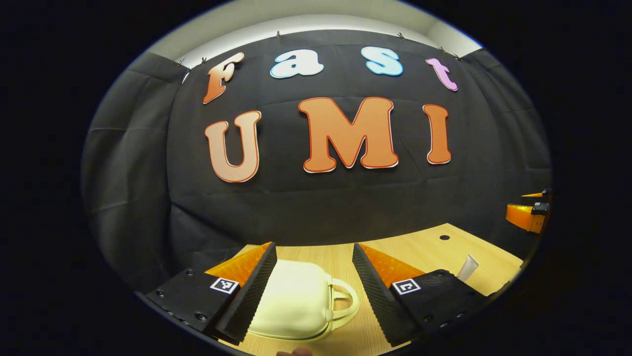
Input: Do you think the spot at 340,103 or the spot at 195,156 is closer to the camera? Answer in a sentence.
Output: Checking the spot at 340,103 against the spot at 195,156, the one with less depth is the spot at 340,103.
